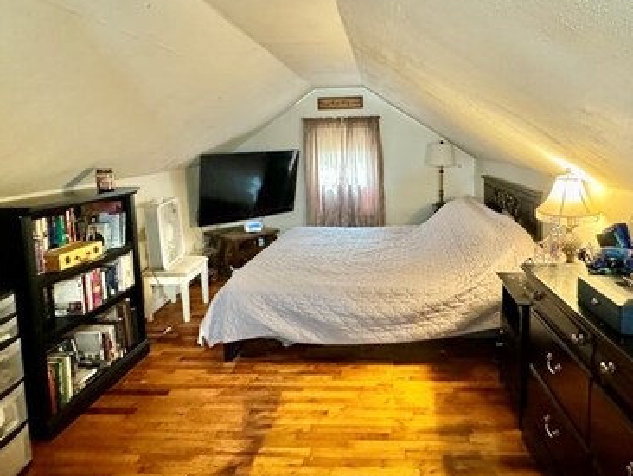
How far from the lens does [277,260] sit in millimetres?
3673

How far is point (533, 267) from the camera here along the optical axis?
225cm

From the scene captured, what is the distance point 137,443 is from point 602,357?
2275 millimetres

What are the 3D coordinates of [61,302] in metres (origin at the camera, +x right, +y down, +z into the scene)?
(-1.51, 0.36, 2.89)

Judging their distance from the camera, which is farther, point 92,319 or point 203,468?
point 92,319

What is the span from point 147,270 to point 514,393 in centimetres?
294

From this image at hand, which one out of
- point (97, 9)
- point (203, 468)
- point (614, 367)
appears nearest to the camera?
point (614, 367)

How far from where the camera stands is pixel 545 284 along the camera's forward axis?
1984mm

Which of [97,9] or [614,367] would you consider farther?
[97,9]

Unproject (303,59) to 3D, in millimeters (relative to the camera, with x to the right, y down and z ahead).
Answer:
(-89, -1406, 3398)

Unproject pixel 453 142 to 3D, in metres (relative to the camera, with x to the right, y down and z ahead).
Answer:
(1.68, -1.17, 5.19)

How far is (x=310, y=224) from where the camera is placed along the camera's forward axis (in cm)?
583

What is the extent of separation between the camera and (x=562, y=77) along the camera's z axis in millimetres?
1264

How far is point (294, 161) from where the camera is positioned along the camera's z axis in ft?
17.5

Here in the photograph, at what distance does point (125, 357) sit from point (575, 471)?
2753 mm

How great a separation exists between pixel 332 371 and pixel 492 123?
6.28ft

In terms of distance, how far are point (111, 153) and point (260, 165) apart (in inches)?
83.5

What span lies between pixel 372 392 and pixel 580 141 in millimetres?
1876

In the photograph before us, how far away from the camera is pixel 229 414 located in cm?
274

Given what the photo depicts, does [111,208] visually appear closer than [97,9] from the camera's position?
No

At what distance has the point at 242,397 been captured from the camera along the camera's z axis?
290 centimetres

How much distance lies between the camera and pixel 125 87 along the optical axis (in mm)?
2430

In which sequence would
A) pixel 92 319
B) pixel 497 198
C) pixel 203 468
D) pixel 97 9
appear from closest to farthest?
pixel 97 9 → pixel 203 468 → pixel 92 319 → pixel 497 198
